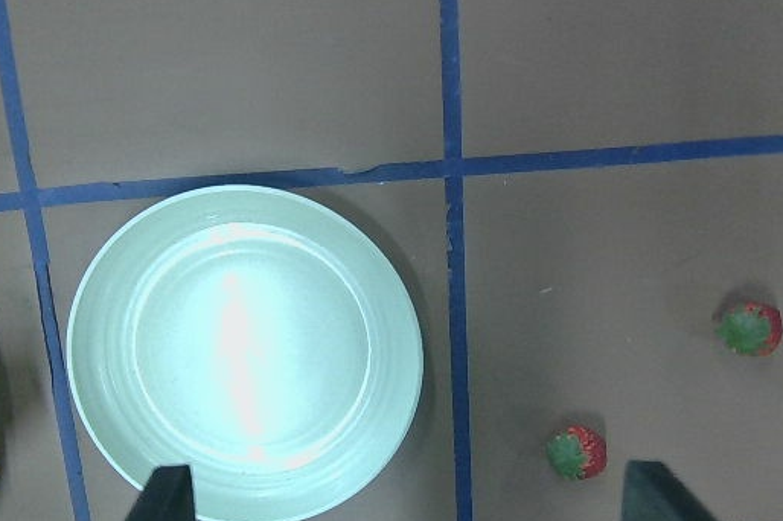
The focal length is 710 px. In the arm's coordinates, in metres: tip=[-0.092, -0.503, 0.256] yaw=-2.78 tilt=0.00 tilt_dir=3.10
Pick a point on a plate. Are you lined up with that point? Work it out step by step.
Plate: at (244, 338)
Spot straight below the gripper: (385, 286)
Offset right in the image: about -0.082 m
Offset up in the image: about -0.032 m
Image right, in the arm's axes = (cos(yaw), sin(yaw)) = (cos(-2.78), sin(-2.78)) = (-0.935, -0.354)
Image up, in the arm's axes = (-sin(yaw), cos(yaw)) = (0.354, -0.935)
Move = offset right * image right + offset up * image up = -0.082 * (-0.935, -0.354) + (-0.032) * (0.354, -0.935) = (0.065, 0.059) m
Target = tip + move = (-0.092, -0.503) + (0.065, 0.059) = (-0.027, -0.444) m
Distance to move = sqrt(0.065^2 + 0.059^2) = 0.088 m
Lined up (within 0.02 m)? 0.088 >= 0.02, so no
